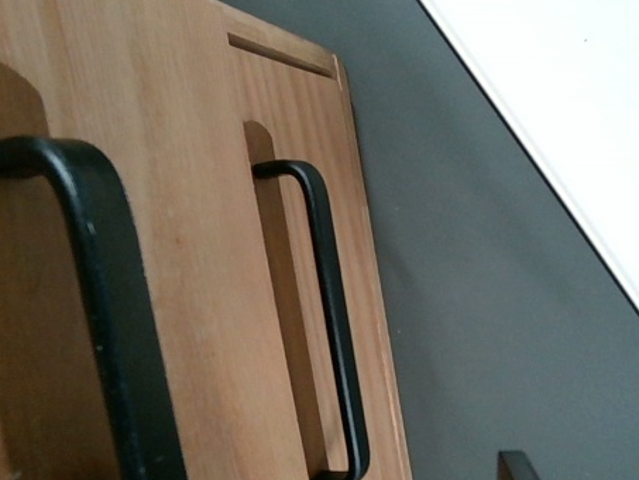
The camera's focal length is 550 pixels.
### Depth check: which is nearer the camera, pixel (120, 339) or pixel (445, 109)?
pixel (120, 339)

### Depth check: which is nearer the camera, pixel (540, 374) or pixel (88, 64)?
pixel (88, 64)

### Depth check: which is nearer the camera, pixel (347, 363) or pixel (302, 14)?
pixel (347, 363)

